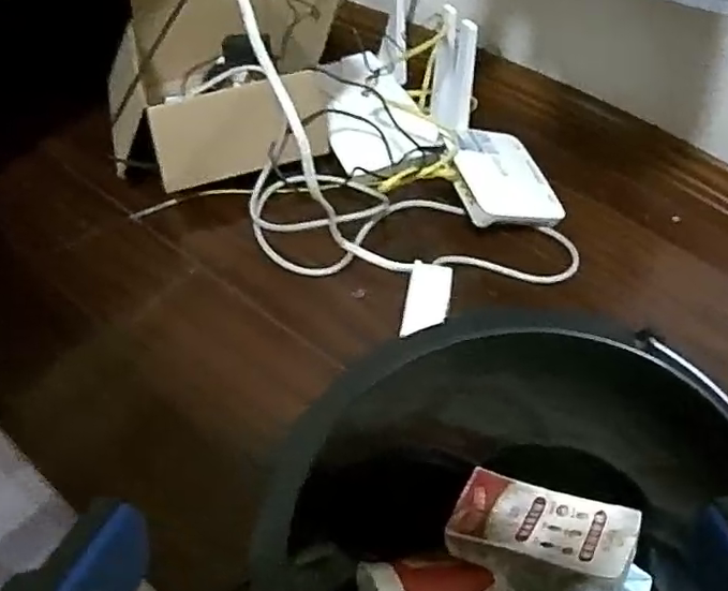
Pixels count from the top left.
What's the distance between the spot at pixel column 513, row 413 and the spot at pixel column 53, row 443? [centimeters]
roughly 40 centimeters

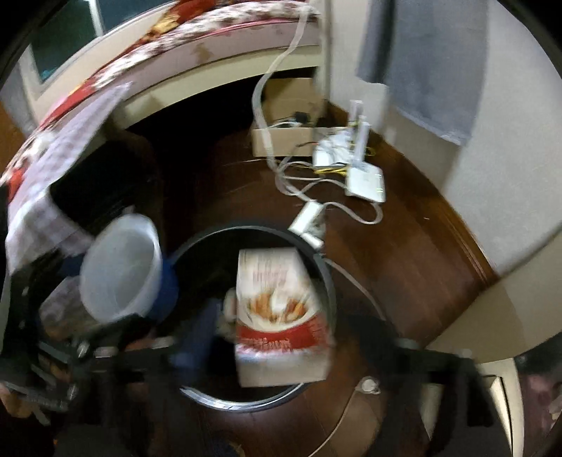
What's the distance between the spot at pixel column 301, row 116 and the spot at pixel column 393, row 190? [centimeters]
roughly 45 centimeters

